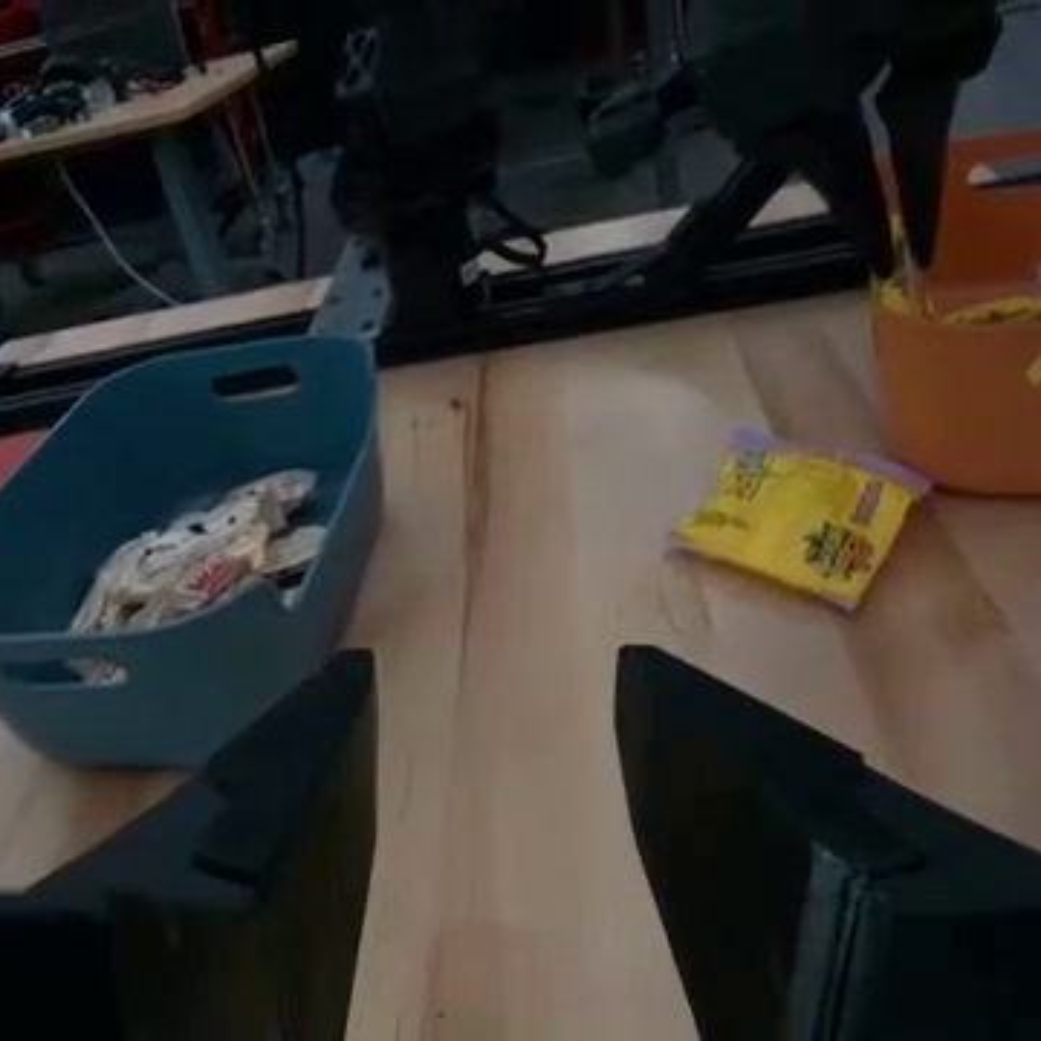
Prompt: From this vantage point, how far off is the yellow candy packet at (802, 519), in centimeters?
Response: 35.0 centimeters

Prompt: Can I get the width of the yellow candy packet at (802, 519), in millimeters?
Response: 68 millimeters

